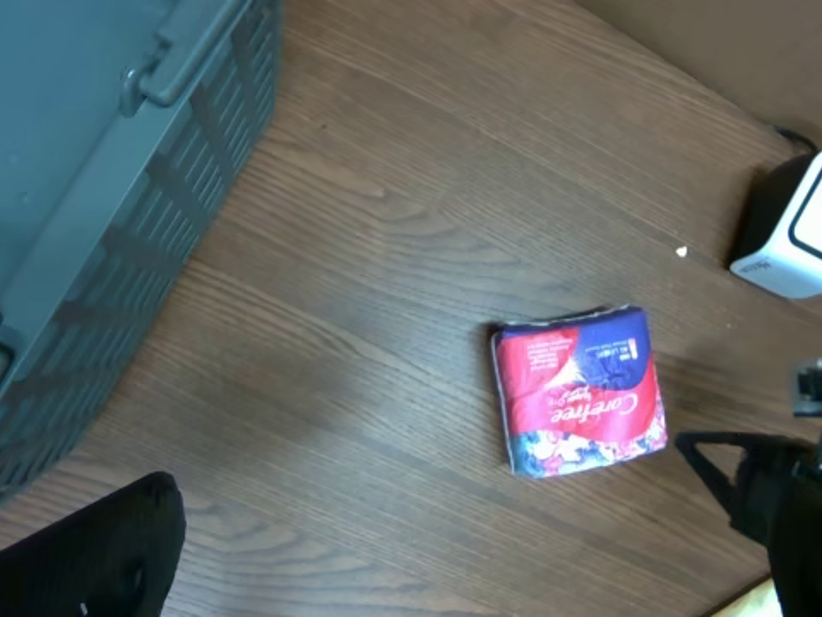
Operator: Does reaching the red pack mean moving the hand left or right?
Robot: Right, I think.
